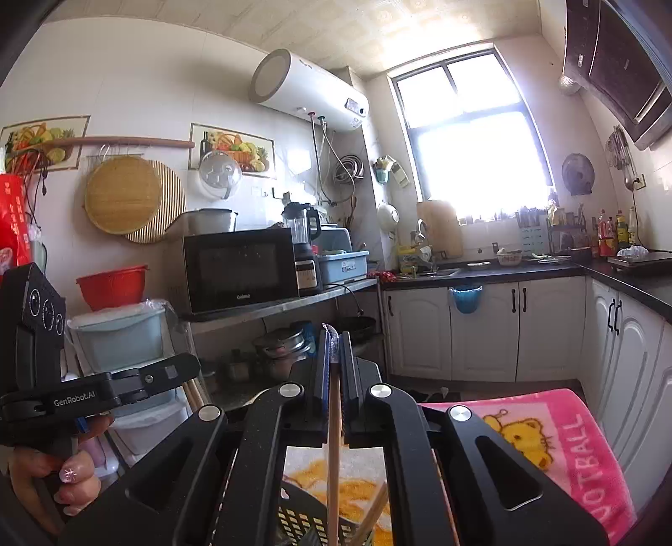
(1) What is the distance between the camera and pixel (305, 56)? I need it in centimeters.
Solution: 157.8 cm
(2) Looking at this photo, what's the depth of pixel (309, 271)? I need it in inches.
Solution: 45.9 in
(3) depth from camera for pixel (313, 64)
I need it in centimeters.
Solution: 122.5 cm
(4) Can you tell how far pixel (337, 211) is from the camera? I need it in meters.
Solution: 1.909 m
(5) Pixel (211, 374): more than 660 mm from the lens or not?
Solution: yes
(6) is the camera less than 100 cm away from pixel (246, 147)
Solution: no
